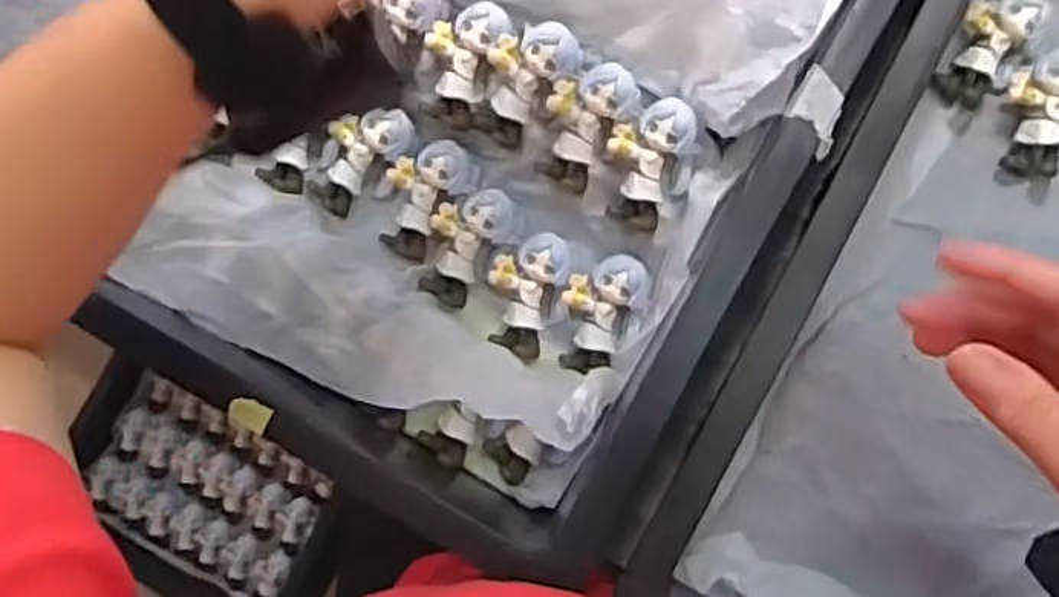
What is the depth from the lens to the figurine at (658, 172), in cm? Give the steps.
Edge pixels: (693, 109), (609, 214)
Real size parallel to the image plane ≈ 6.6 cm
Size in the image = √((693 - 609)² + (214 - 109)²) = 134 px
Focal length ≈ 910 px
Depth = focal length · real size / size in the image = 910 · 6.6 / 134 = 44.8 cm
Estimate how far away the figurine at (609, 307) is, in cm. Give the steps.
Edge pixels: (631, 255), (584, 374)
Real size parallel to the image plane ≈ 6.4 cm
Size in the image = √((631 - 584)² + (374 - 255)²) = 128 px
Depth = focal length · real size / size in the image = 910 · 6.4 / 128 = 45.5 cm
